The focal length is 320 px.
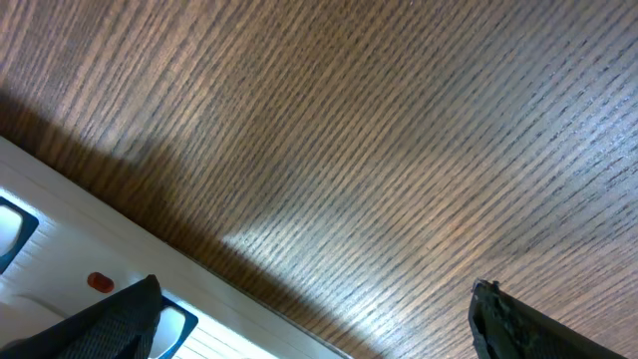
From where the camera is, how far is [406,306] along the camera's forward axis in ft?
0.390

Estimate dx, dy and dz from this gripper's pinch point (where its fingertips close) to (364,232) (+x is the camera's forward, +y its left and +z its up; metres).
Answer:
(0.014, -0.016, 0.017)

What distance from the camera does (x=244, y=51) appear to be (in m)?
0.090

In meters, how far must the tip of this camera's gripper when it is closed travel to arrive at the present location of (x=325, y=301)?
0.028

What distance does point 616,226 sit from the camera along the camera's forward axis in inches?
4.05

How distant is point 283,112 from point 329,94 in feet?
0.047

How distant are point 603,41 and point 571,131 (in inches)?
0.94

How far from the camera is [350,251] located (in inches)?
4.39

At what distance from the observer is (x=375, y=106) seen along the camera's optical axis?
0.093m

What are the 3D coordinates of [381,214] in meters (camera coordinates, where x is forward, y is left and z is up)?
(0.106, -0.021, -0.012)

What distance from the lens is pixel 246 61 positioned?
91mm

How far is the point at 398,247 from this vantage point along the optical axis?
110 mm

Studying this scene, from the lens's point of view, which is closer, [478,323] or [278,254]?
[478,323]

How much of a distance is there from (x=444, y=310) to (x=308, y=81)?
9.5 centimetres

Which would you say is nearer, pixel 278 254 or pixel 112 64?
pixel 112 64

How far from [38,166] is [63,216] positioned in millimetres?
22

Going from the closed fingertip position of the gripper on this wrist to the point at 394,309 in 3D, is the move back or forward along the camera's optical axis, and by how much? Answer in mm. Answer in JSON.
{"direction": "forward", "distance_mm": 25}

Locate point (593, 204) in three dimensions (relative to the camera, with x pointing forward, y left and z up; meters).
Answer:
(0.101, -0.087, -0.008)

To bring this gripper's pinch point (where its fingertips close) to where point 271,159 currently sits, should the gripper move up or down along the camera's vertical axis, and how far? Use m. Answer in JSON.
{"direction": "up", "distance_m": 0.041}

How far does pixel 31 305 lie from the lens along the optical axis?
8.9 centimetres

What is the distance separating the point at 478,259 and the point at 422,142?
0.048 meters

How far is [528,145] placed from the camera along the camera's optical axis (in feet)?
0.311

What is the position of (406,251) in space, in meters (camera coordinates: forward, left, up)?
(0.110, -0.031, -0.025)

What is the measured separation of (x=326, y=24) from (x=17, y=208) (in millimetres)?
100
